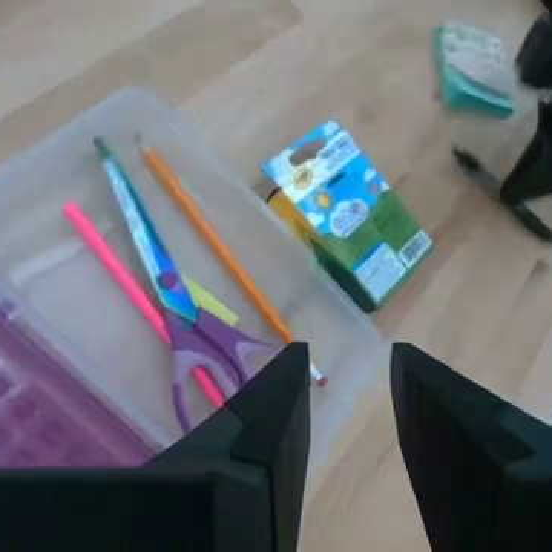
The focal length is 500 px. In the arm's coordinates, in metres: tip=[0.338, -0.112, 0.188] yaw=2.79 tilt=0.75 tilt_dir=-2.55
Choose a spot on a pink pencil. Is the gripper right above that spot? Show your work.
Pink pencil: at (114, 269)
Where the gripper would land: (163, 387)
Gap right in the image ~ -0.030 m
Gap up in the image ~ 0.062 m
Image right, in the arm's axes = (cos(yaw), sin(yaw)) = (cos(2.79), sin(2.79)) = (-0.939, 0.344)
Image up, in the arm's axes = (-sin(yaw), cos(yaw)) = (-0.344, -0.939)
Move = gap right * image right + gap up * image up = -0.030 * (-0.939, 0.344) + 0.062 * (-0.344, -0.939) = (0.007, -0.069) m
Goal = tip + move = (0.338, -0.112) + (0.007, -0.069) = (0.345, -0.181) m
Length of the move = sqrt(0.007**2 + (-0.069)**2) = 0.069 m
Lined up (within 0.02 m)? 0.069 >= 0.02, so no
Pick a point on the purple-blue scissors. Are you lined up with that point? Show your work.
Purple-blue scissors: at (215, 341)
Where the gripper would land: (163, 387)
Gap right in the image ~ 0.023 m
Gap up in the image ~ 0.024 m
Image right, in the arm's axes = (cos(yaw), sin(yaw)) = (cos(2.79), sin(2.79)) = (-0.939, 0.344)
Image up, in the arm's axes = (-sin(yaw), cos(yaw)) = (-0.344, -0.939)
Move = gap right * image right + gap up * image up = 0.023 * (-0.939, 0.344) + 0.024 * (-0.344, -0.939) = (-0.030, -0.015) m
Goal = tip + move = (0.338, -0.112) + (-0.030, -0.015) = (0.308, -0.127) m
Length of the move = sqrt((-0.030)**2 + (-0.015)**2) = 0.034 m
Lined up (within 0.02 m)? 0.034 >= 0.02, so no
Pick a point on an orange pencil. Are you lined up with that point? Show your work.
Orange pencil: at (209, 238)
Where the gripper would land: (163, 387)
Gap right in the image ~ 0.022 m
Gap up in the image ~ 0.088 m
Image right, in the arm's axes = (cos(yaw), sin(yaw)) = (cos(2.79), sin(2.79)) = (-0.939, 0.344)
Image up, in the arm's axes = (-sin(yaw), cos(yaw)) = (-0.344, -0.939)
Move = gap right * image right + gap up * image up = 0.022 * (-0.939, 0.344) + 0.088 * (-0.344, -0.939) = (-0.051, -0.075) m
Goal = tip + move = (0.338, -0.112) + (-0.051, -0.075) = (0.287, -0.187) m
Length of the move = sqrt((-0.051)**2 + (-0.075)**2) = 0.091 m
Lined up (within 0.02 m)? 0.091 >= 0.02, so no
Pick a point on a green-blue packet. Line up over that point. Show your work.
Green-blue packet: at (348, 207)
Where the gripper would land: (163, 387)
Gap right in the image ~ 0.106 m
Gap up in the image ~ 0.115 m
Image right, in the arm's axes = (cos(yaw), sin(yaw)) = (cos(2.79), sin(2.79)) = (-0.939, 0.344)
Image up, in the arm's axes = (-sin(yaw), cos(yaw)) = (-0.344, -0.939)
Move = gap right * image right + gap up * image up = 0.106 * (-0.939, 0.344) + 0.115 * (-0.344, -0.939) = (-0.139, -0.072) m
Goal = tip + move = (0.338, -0.112) + (-0.139, -0.072) = (0.199, -0.184) m
Length of the move = sqrt((-0.139)**2 + (-0.072)**2) = 0.157 m
Lined up to begin with (within 0.02 m)? 0.157 >= 0.02, so no
